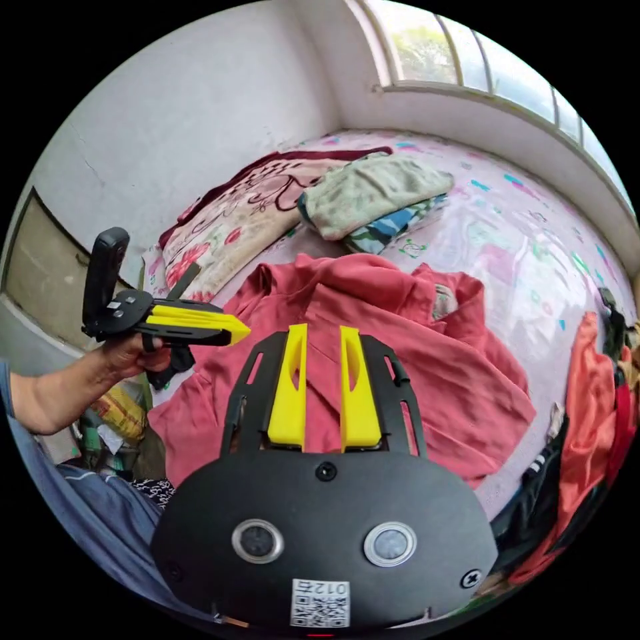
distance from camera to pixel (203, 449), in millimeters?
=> 358 mm
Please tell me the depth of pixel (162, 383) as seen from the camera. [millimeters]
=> 501 mm
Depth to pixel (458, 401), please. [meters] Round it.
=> 0.27 m
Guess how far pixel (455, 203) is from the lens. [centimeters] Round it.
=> 54 cm
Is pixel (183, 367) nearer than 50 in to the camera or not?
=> yep
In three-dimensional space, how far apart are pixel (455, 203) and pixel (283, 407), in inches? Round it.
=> 36 in
